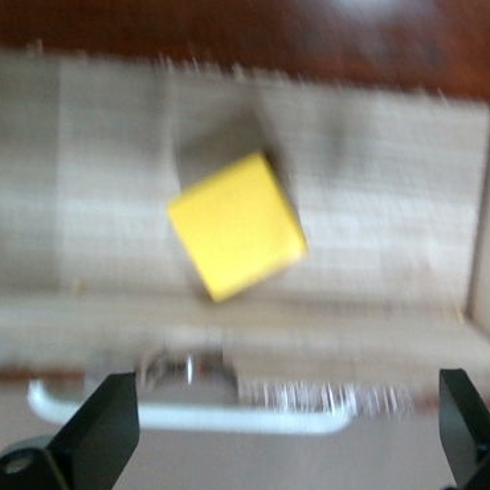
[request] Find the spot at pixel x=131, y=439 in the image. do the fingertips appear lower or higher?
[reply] The fingertips are higher in the image.
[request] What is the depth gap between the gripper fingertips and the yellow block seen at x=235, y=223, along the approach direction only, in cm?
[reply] Measured along the approach axis, the fingertips are short of the yellow block seen at x=235, y=223 by 10.3 cm.
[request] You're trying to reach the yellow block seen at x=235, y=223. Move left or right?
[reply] Measured against the claw, the yellow block seen at x=235, y=223 lies left.
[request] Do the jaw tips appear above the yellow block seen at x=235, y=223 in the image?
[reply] No.
